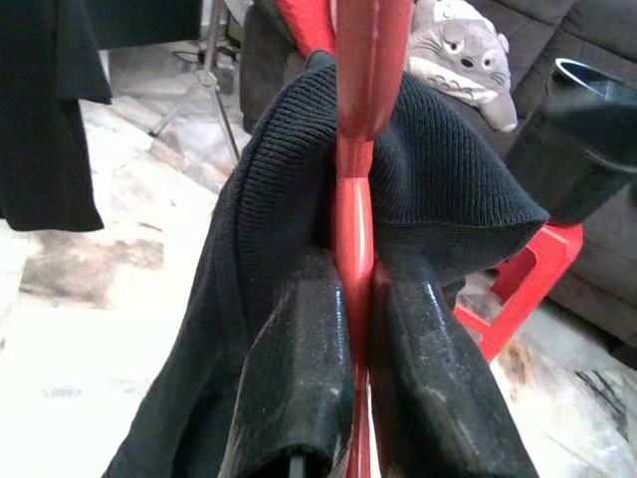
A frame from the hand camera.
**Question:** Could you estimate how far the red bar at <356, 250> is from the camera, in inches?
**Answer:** About 3.3 in

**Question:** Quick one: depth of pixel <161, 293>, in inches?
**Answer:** About 37.9 in

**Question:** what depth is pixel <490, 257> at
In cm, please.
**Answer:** About 11.8 cm

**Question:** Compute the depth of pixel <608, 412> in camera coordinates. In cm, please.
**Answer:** About 117.6 cm

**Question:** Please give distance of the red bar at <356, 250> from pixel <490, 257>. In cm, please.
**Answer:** About 5.5 cm

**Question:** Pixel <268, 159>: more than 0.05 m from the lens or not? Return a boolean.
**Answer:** True

